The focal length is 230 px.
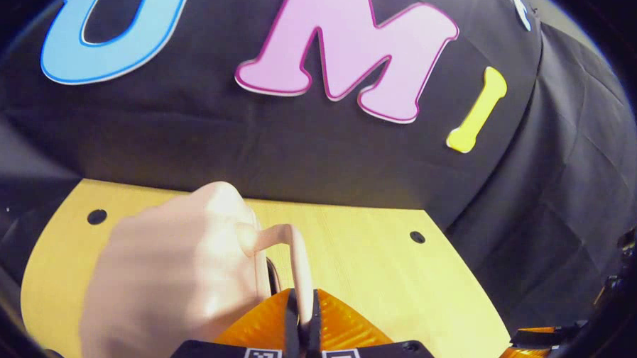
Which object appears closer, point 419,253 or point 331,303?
point 331,303

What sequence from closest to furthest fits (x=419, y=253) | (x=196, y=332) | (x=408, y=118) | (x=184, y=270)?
(x=196, y=332) → (x=184, y=270) → (x=408, y=118) → (x=419, y=253)

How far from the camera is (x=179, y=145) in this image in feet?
1.170

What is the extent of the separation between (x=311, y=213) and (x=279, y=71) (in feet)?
1.323

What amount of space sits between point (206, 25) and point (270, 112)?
198mm

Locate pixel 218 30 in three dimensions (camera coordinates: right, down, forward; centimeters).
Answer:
(-13.5, -24.0, 23.1)

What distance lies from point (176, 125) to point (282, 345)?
0.388 metres

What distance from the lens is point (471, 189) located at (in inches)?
28.29

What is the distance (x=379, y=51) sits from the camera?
1.029 ft

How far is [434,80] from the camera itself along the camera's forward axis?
375mm

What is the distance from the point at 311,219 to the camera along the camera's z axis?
1.860 feet

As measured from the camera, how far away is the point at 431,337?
1.134 ft

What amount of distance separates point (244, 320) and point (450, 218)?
0.950 metres

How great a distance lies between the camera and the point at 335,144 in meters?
0.445

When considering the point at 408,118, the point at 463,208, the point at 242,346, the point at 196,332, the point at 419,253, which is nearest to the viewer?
the point at 242,346

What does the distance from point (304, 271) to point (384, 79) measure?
1.227 feet

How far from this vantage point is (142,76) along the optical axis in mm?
234

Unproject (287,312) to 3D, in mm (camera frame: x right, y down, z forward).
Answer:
(-14, 77, 95)

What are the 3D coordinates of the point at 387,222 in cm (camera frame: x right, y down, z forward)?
(20.9, 14.6, 65.2)

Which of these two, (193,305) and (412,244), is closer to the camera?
(193,305)

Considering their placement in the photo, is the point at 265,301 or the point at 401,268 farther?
the point at 401,268

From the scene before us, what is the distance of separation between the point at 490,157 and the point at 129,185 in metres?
1.106

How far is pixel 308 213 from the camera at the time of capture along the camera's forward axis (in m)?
0.581
